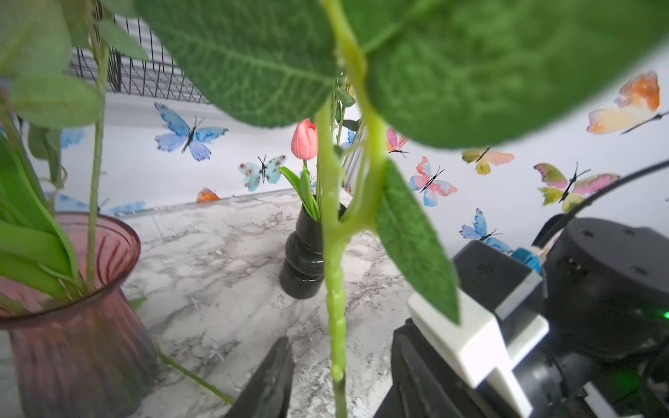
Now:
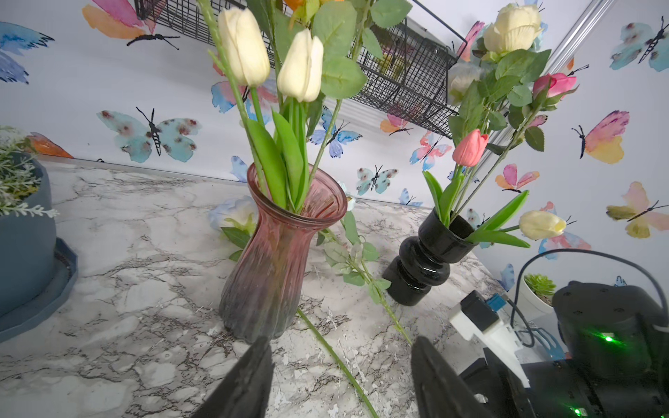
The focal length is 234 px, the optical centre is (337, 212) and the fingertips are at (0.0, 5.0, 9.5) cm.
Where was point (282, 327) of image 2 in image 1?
[137, 397]
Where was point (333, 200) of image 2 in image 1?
[120, 240]
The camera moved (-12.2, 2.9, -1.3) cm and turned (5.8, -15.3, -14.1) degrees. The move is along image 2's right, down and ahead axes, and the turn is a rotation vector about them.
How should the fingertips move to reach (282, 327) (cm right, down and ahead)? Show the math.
Match in image 1: (137, 397)
Lens distortion: small
With the camera's turn undone = (137, 397) rotated by (-5.8, 15.3, 14.1) degrees = (183, 356)
Shift in x = 183 - 282 = -99 px
Pixels from centre = 183 - 337 = -154 px
Depth = (focal length × move right - pixels from centre × move ahead) / shift = (234 × (-12.2) - (-154) × (-1.3)) / (-99) = (-2854.8 - 200.2) / (-99) = -3055 / (-99) = 30.9 cm
Right of the camera ≈ -7.3 cm
Down from the camera ≈ 14.1 cm
Offset = (right, down, depth) - fingertips = (-7.3, 14.1, 30.9) - (0.0, 5.0, 9.5) = (-7.3, 9.1, 21.4) cm
Between the fingers? no
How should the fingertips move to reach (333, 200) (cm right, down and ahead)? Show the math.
Match in image 1: (120, 240)
Lens distortion: small
With the camera's turn undone = (120, 240) rotated by (-5.8, 15.3, 14.1) degrees = (211, 219)
Shift in x = 211 - 333 = -122 px
Pixels from centre = 211 - 337 = -126 px
Depth = (focal length × move right - pixels from centre × move ahead) / shift = (234 × (-12.2) - (-126) × (-1.3)) / (-122) = (-2854.8 - 163.8) / (-122) = -3018.6 / (-122) = 24.7 cm
Right of the camera = (x - centre x) × depth / focal length = (333 - 337) × 24.7 / 234 = -0.4 cm
Down from the camera = (y - centre y) × depth / focal length = (200 - 212) × 24.7 / 234 = -1.3 cm
Offset = (right, down, depth) - fingertips = (-0.4, -1.3, 24.7) - (0.0, 5.0, 9.5) = (-0.4, -6.3, 15.2) cm
Between the fingers? no
